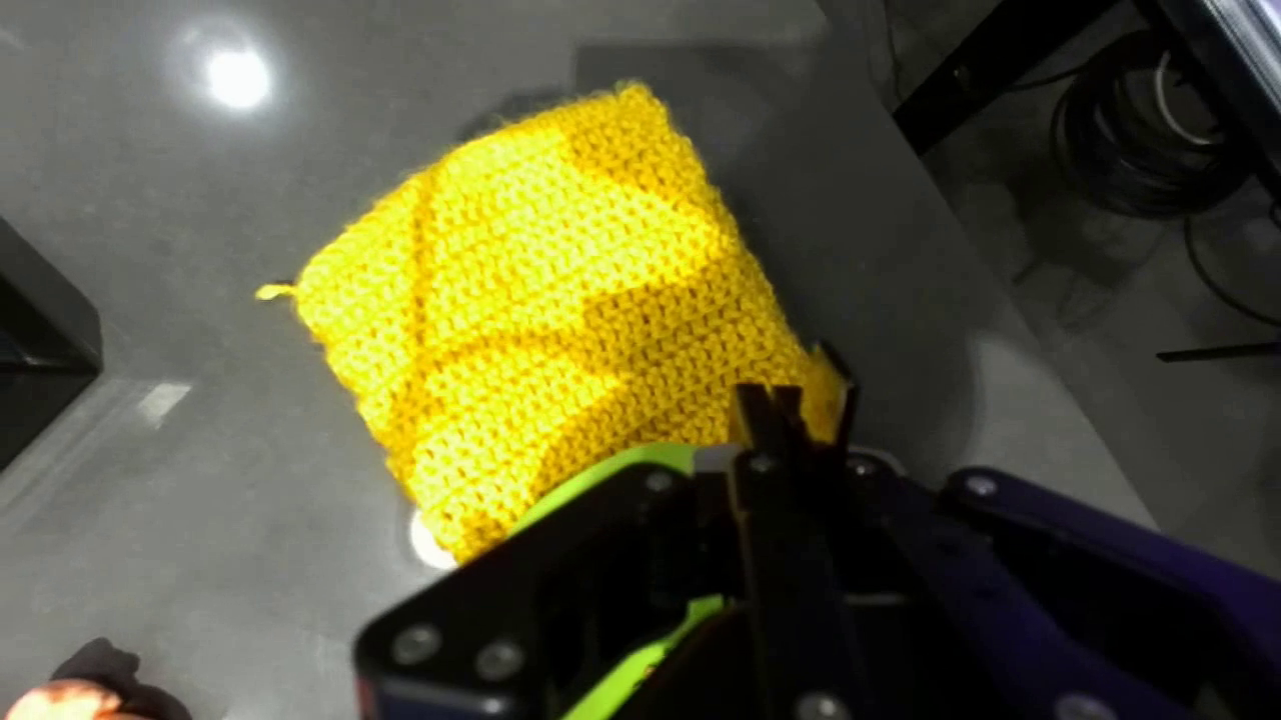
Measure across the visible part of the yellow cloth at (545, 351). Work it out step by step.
Actual size ≈ 16.5 cm
Opposite edges: (384, 449), (740, 234)
Size in the image = √((740 − 384)² + (449 − 234)²) = 416 px
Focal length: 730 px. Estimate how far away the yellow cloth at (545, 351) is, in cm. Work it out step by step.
Distance = focal length × actual size / size in the image = 730 × 16.5 / 416 = 29.0 cm
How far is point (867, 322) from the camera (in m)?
0.315
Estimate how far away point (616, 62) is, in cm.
32.1
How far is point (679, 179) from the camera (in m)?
0.294
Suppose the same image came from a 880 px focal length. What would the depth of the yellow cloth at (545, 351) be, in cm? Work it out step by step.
Distance = focal length × actual size / size in the image = 880 × 16.5 / 416 = 34.9 cm
